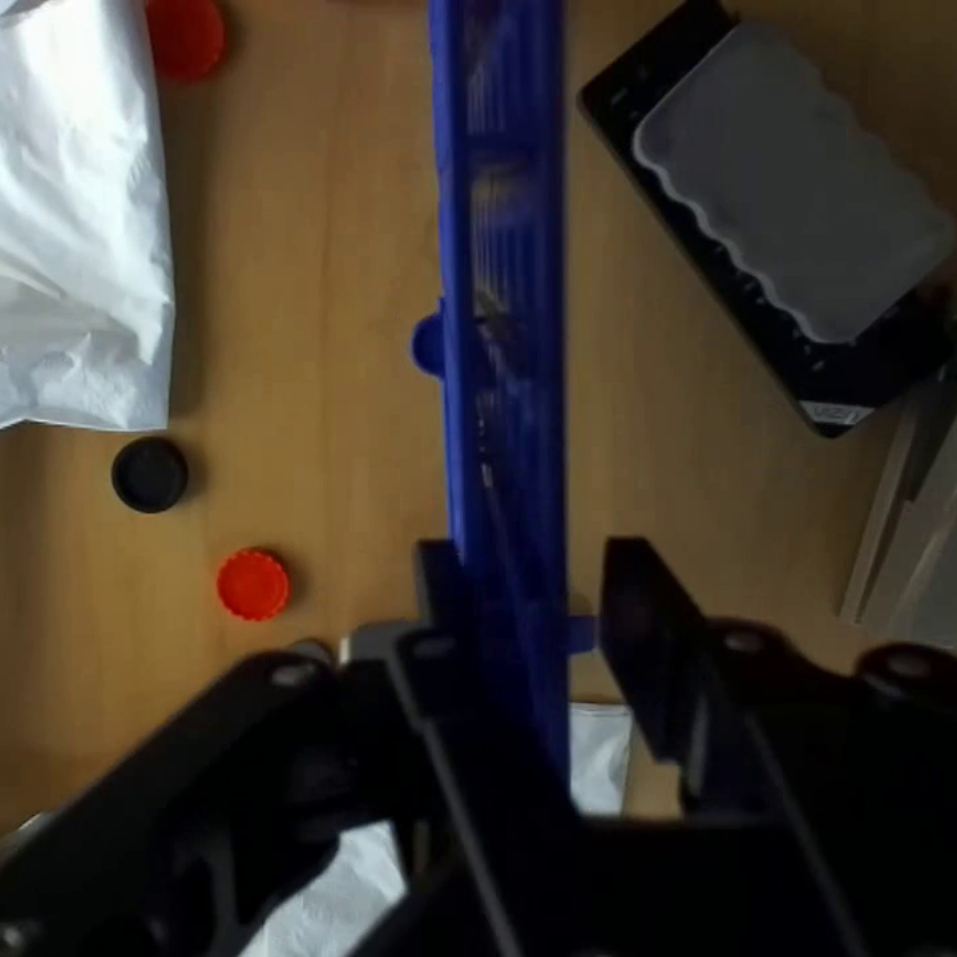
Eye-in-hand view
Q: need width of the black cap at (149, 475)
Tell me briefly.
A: Edge to edge, the black cap at (149, 475) spans 3.3 cm.
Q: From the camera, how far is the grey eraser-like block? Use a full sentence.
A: The distance between the lens and the grey eraser-like block is 32.3 cm.
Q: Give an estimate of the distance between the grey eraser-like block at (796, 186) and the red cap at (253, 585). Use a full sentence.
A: The real-world distance between the grey eraser-like block and the red cap at (253, 585) is approximately 25.0 cm.
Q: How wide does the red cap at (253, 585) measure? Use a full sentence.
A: The true width of the red cap at (253, 585) is 3.2 cm.
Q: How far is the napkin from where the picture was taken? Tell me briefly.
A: The napkin lies at roughly 37.4 cm from the camera.
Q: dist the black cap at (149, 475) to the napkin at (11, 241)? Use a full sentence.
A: The black cap at (149, 475) and the napkin sit about 10.4 cm from each other.
